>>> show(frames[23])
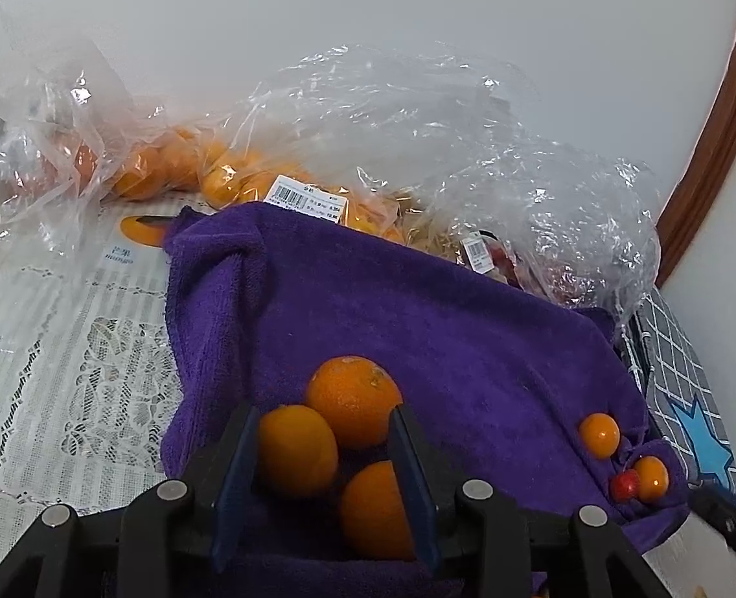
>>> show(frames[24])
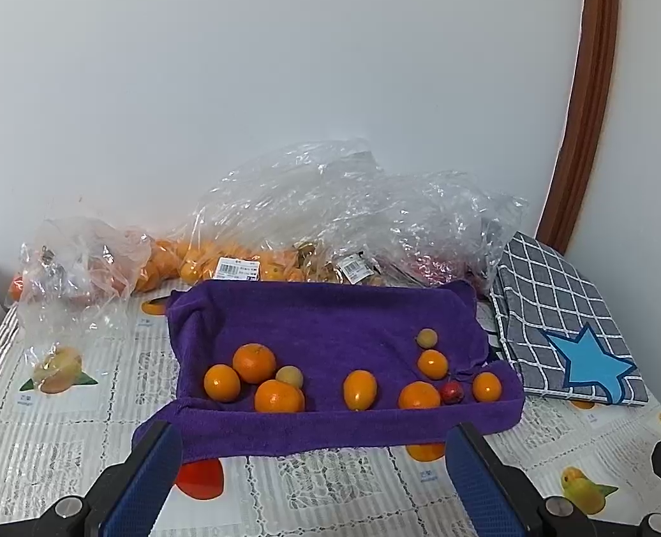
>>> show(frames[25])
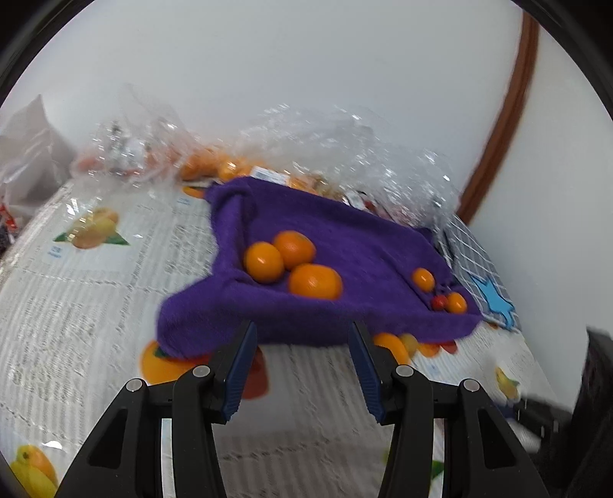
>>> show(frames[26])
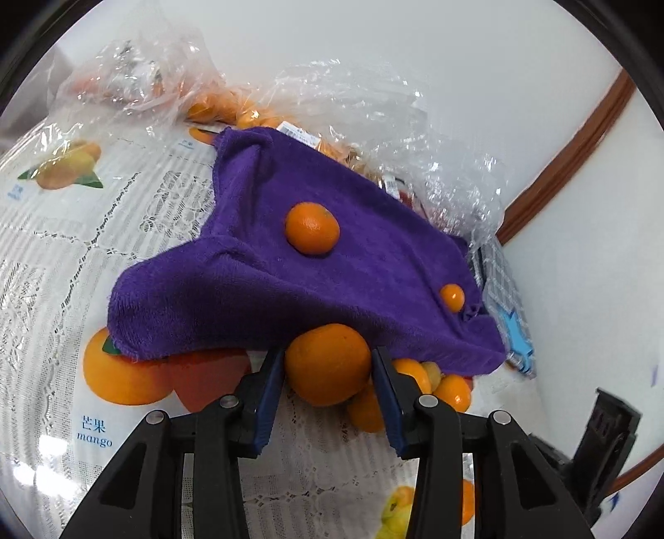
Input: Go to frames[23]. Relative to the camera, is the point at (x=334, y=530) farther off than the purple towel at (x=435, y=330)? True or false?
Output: False
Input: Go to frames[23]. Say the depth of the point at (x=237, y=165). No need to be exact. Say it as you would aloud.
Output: Twenty-eight centimetres
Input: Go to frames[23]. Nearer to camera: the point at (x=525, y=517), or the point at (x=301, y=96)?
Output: The point at (x=525, y=517)
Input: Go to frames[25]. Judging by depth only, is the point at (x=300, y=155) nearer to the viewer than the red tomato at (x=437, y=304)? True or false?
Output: False
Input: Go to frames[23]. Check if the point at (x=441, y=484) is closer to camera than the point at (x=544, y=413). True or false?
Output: True
